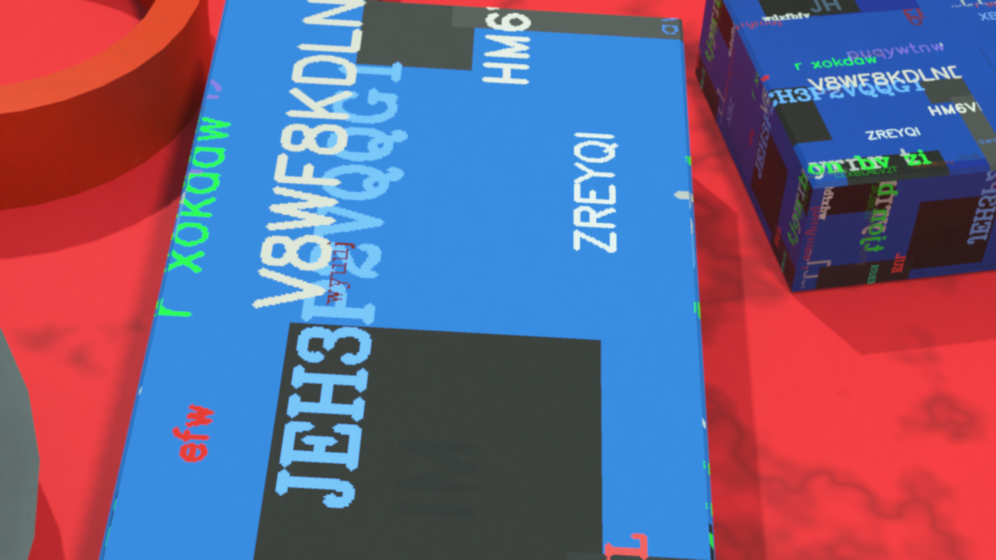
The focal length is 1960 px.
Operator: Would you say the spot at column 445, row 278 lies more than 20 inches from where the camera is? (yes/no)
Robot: No.
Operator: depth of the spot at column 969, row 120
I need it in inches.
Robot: 14.9 inches.
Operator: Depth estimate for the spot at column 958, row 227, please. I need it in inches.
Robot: 14.8 inches.
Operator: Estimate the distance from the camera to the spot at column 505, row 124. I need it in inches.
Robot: 14.1 inches.
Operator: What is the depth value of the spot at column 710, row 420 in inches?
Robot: 14.0 inches.
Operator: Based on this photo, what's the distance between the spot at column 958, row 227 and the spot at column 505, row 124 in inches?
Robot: 3.6 inches.
